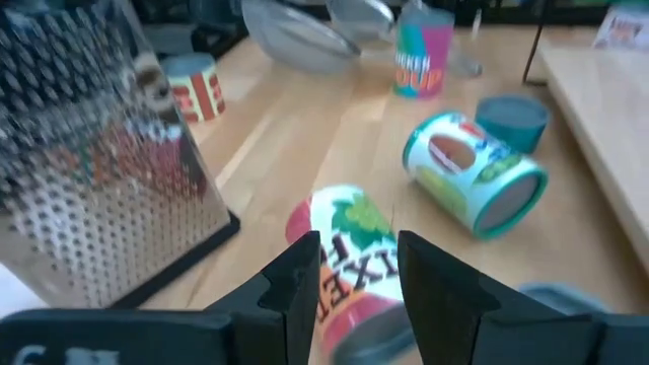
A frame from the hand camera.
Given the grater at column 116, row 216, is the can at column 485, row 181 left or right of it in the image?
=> Right
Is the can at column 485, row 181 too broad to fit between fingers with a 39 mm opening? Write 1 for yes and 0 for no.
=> 1
